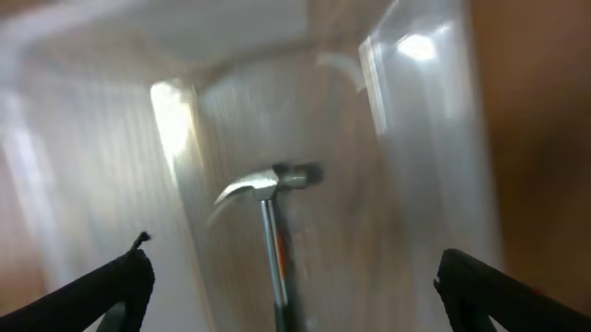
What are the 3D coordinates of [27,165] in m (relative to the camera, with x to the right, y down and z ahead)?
(-0.214, 0.001, 0.239)

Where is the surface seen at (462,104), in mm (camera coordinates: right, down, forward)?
(119, -42, 210)

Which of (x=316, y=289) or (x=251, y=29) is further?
(x=316, y=289)

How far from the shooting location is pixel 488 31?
20.2 centimetres

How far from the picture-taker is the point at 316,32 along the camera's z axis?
210mm

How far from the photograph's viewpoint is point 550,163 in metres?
0.211

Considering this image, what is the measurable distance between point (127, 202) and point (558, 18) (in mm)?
336

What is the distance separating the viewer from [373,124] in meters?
0.216

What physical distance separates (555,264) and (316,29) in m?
0.246

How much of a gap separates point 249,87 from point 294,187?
0.081m

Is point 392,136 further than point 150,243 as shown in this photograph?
No

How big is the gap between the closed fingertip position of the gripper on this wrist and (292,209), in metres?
0.134

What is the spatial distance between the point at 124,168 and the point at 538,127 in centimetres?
30.8

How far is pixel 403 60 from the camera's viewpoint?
209 mm

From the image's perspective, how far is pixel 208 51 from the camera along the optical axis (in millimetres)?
217

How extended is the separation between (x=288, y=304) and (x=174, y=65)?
204mm

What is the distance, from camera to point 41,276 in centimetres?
25.2

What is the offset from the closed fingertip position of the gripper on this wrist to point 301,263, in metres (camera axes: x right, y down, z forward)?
(0.007, 0.042, 0.139)

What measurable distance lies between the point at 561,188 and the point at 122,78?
0.332m

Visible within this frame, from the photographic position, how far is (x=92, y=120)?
0.230 meters

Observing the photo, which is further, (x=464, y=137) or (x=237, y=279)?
(x=237, y=279)

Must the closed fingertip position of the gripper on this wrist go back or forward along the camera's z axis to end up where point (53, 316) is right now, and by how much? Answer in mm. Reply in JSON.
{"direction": "back", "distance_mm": 37}

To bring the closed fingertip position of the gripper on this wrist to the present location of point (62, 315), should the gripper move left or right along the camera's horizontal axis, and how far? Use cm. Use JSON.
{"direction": "left", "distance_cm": 4.6}

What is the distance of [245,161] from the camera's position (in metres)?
0.226

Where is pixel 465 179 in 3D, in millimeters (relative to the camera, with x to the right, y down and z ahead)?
(126, 11, 216)
